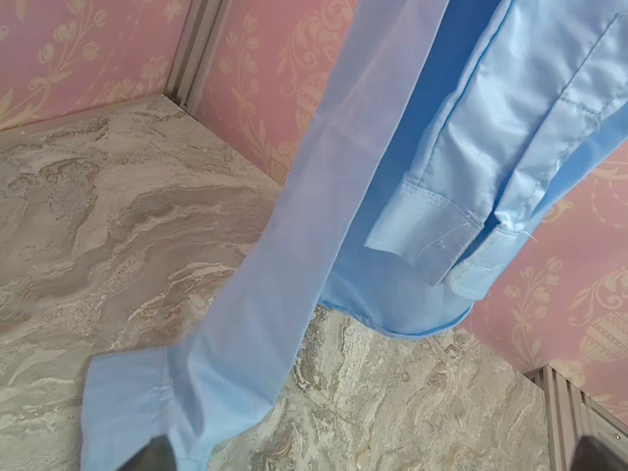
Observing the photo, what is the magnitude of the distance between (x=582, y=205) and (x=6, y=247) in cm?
63.9

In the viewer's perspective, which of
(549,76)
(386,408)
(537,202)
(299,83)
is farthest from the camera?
(299,83)

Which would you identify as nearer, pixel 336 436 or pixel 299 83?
pixel 336 436

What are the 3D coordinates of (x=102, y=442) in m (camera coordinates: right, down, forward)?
(-0.145, 0.135, 0.316)

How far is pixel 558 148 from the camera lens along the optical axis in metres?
0.18

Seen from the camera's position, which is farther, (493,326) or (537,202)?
(493,326)

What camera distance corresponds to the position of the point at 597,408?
0.61 metres

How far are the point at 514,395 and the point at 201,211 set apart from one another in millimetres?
482

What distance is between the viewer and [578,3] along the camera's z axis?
0.15 m

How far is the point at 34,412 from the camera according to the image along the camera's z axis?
0.32 m

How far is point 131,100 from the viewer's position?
0.60m

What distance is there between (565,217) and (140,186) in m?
0.55

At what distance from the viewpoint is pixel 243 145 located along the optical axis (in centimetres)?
70.3

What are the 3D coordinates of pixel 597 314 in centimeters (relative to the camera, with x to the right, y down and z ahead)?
(43.1, 11.1, 56.4)

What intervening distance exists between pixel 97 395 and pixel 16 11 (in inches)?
13.23

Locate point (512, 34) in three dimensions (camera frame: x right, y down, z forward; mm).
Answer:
(85, -80, 161)

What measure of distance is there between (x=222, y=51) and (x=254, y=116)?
9.8cm

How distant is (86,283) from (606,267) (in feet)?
2.07

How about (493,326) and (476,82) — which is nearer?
(476,82)

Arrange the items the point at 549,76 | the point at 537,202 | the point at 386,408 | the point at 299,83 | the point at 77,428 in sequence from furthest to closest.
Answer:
the point at 299,83, the point at 386,408, the point at 77,428, the point at 537,202, the point at 549,76

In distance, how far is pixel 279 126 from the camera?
0.66 metres

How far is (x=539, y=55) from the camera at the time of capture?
0.17 m

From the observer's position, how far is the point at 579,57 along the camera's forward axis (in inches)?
6.39
